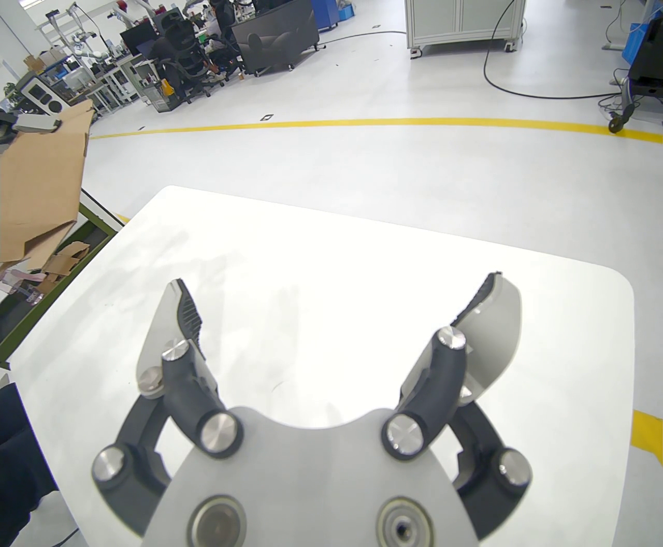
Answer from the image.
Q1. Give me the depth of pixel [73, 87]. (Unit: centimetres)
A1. 283.1 centimetres

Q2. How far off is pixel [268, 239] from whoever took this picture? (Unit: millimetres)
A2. 480 millimetres

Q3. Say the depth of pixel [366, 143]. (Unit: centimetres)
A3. 163.9 centimetres

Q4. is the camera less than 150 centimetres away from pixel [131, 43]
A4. No

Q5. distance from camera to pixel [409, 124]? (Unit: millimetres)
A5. 1653 millimetres

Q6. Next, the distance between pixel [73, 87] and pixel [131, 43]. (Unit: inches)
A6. 47.7 inches

